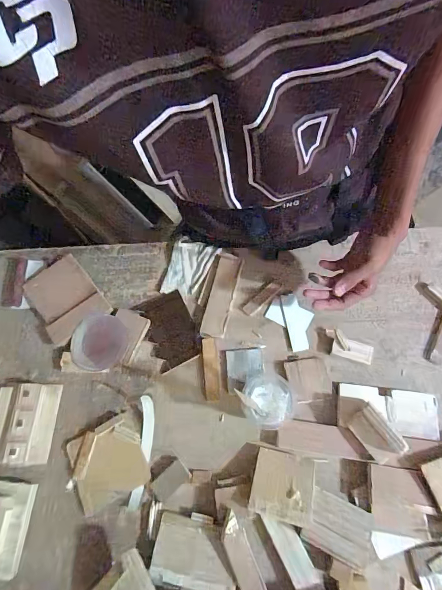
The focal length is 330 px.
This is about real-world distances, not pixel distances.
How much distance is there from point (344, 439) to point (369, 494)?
0.074 meters

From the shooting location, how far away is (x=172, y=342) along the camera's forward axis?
0.588 metres

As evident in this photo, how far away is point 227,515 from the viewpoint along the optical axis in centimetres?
45.1

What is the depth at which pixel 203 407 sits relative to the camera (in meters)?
0.537

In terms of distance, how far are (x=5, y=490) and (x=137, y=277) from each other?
1.287 ft

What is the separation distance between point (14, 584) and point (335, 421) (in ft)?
1.699

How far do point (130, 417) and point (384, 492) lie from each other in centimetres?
39.0

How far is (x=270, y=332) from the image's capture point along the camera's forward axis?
0.582 m

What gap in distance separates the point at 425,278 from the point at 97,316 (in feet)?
1.968

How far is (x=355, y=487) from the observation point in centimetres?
47.8

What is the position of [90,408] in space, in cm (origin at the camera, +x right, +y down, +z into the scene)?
(-21.9, 19.0, 55.7)

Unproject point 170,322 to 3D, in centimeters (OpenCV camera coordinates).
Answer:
(-9.1, 5.0, 60.2)

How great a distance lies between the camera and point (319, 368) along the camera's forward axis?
1.805ft

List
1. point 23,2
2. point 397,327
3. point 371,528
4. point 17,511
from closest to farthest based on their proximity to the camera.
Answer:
point 23,2 < point 371,528 < point 17,511 < point 397,327

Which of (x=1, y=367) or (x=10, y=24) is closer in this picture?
(x=10, y=24)

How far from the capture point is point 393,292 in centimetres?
60.1

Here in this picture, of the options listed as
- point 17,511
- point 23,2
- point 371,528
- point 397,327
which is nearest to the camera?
point 23,2

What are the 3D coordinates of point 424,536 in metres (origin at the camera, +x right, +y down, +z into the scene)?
(0.272, 0.323, 0.445)

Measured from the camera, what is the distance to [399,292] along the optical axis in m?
0.600

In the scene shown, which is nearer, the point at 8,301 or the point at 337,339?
the point at 337,339

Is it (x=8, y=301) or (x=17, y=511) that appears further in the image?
(x=8, y=301)

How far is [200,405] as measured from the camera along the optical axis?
1.767 ft

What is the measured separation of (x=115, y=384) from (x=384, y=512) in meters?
0.442
